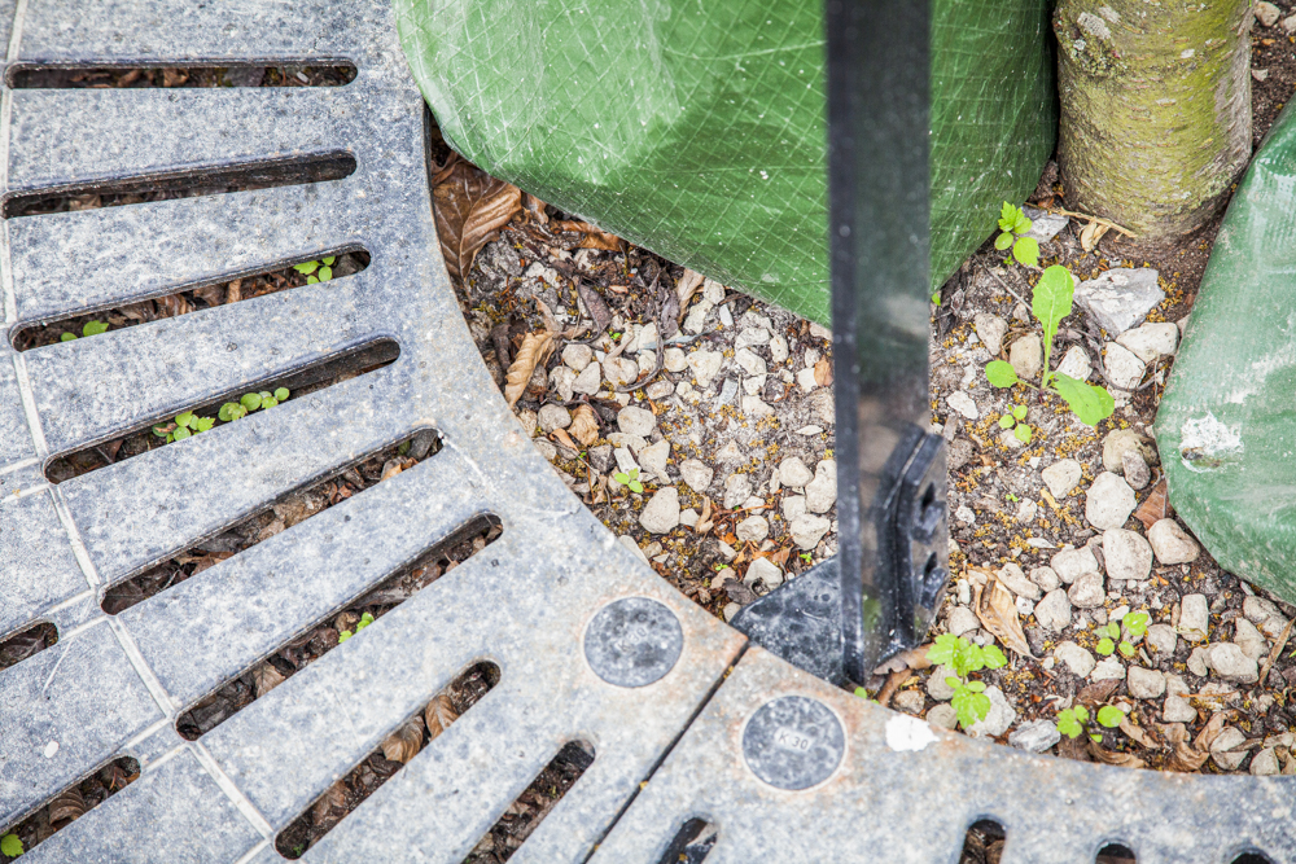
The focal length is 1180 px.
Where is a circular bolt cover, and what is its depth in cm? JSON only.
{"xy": [633, 641], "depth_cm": 63.9}
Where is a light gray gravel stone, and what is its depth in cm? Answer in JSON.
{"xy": [1120, 297], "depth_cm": 68.8}
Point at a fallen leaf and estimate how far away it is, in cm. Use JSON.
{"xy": [471, 213], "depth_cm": 75.4}
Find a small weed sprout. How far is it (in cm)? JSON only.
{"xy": [1050, 380], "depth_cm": 68.9}
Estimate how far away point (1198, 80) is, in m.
0.620
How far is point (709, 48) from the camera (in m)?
0.561
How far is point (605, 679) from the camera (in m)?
0.633
